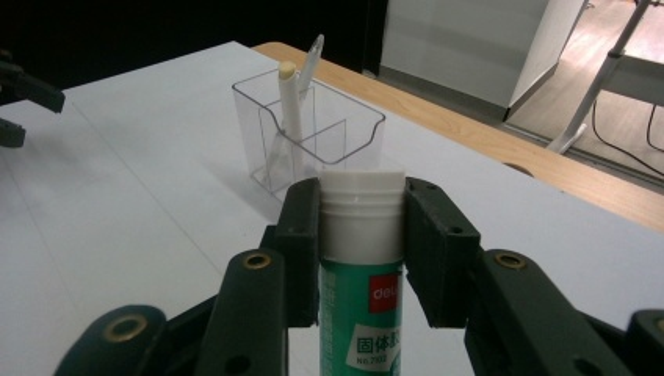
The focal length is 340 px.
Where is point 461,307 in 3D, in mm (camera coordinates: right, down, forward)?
(30, 27, 77)

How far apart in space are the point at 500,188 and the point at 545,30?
1.528 metres

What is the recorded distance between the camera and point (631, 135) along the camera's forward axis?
5.098 ft

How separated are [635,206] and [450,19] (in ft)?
4.917

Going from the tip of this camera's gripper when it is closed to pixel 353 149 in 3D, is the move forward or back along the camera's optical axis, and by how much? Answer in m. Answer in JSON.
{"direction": "forward", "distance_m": 0.188}

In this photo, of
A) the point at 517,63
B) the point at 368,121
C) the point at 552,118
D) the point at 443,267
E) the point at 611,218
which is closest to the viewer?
the point at 443,267

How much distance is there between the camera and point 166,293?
0.255m

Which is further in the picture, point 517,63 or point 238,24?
point 517,63

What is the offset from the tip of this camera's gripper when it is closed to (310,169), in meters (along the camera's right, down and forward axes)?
(-0.024, -0.022, 0.144)

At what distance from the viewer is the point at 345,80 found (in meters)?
0.569

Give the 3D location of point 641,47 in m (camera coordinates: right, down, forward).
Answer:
(1.831, -0.829, 1.994)

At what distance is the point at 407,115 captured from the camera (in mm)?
489

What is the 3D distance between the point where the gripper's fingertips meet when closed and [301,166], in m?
0.156

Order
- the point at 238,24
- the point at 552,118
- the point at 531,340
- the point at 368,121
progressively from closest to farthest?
the point at 531,340
the point at 368,121
the point at 238,24
the point at 552,118

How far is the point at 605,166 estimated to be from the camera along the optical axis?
138.8cm

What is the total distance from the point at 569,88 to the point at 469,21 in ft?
2.761

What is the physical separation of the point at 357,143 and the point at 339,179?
20.4 cm

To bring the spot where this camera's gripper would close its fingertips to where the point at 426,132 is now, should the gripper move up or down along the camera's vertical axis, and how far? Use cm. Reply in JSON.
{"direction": "up", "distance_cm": 7.7}

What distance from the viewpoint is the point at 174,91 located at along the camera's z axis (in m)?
0.494

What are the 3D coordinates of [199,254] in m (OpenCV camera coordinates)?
(-0.109, 0.055, 0.281)

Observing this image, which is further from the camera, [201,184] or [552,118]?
[552,118]

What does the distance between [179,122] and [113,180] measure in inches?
4.62

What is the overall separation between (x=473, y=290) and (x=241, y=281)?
0.161 ft

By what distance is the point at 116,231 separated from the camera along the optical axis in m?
0.300

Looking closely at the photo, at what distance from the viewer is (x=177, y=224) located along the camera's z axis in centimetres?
30.5

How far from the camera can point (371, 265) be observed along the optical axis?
0.091 m

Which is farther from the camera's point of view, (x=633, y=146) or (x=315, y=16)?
(x=633, y=146)
